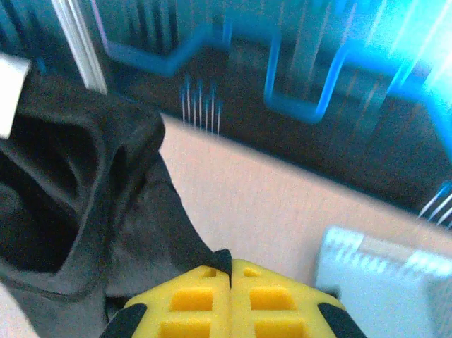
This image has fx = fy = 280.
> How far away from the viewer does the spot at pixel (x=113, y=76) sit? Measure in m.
0.806 m
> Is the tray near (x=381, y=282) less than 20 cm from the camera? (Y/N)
N
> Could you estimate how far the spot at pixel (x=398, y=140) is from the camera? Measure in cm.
50.8 cm
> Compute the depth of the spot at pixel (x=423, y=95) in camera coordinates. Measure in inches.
17.4 in
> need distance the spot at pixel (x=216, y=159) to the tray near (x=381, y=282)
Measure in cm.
42.2 cm
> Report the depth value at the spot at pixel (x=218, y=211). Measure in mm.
577 mm
